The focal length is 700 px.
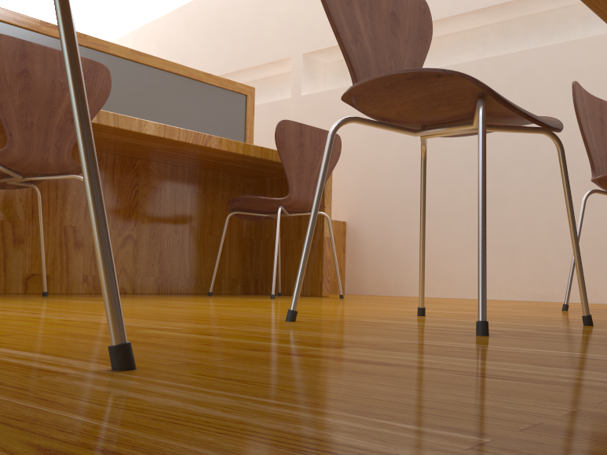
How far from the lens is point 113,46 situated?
114 inches

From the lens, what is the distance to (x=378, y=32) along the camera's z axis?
53.9 inches

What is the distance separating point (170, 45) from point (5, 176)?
340 centimetres

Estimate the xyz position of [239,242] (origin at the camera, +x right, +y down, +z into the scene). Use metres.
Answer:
(-0.30, 0.07, 3.33)

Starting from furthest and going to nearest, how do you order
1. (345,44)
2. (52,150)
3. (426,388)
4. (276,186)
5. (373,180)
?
(373,180)
(276,186)
(52,150)
(345,44)
(426,388)

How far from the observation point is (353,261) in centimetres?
394

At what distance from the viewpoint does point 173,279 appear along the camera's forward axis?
3041mm

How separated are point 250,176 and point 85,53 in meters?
0.91

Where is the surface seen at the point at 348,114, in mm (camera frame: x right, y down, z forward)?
(261, -652, 4049)

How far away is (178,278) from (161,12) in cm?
320

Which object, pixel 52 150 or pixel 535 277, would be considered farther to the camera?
pixel 535 277

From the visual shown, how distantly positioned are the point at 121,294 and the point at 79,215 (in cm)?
34

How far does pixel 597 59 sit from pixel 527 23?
0.59m

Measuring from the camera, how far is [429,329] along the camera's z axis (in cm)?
104

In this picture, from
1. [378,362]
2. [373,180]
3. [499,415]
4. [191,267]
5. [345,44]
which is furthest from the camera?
[373,180]

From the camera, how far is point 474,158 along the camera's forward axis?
11.4 feet

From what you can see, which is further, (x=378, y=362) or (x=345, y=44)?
(x=345, y=44)

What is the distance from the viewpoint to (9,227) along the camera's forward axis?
99.4 inches

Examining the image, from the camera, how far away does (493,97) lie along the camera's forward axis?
104 cm

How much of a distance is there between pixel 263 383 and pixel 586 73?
3067mm

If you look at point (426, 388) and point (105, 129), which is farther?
point (105, 129)

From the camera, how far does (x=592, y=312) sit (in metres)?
1.89

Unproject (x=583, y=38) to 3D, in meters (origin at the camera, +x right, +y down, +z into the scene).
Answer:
(1.28, -0.86, 3.14)
